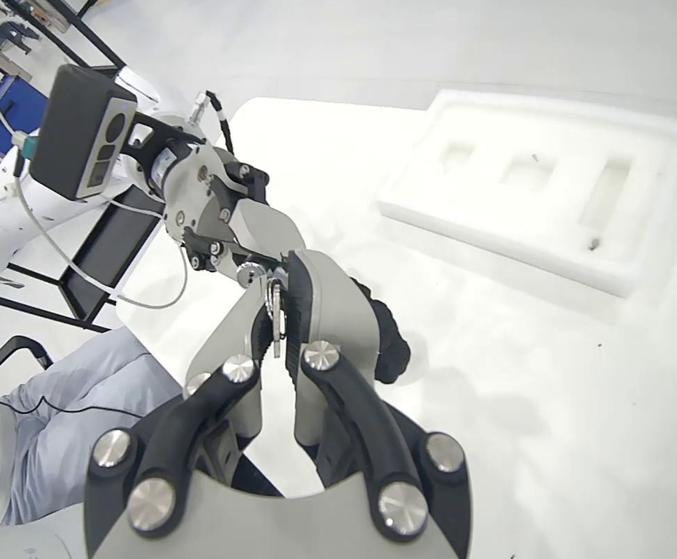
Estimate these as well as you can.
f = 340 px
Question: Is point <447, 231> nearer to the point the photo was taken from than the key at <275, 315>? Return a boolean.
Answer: False

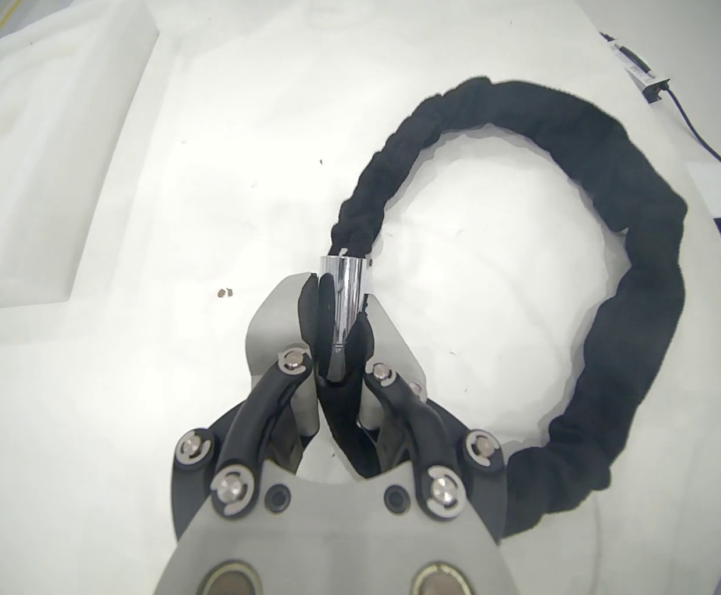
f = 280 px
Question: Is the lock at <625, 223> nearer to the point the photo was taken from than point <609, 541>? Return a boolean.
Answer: False

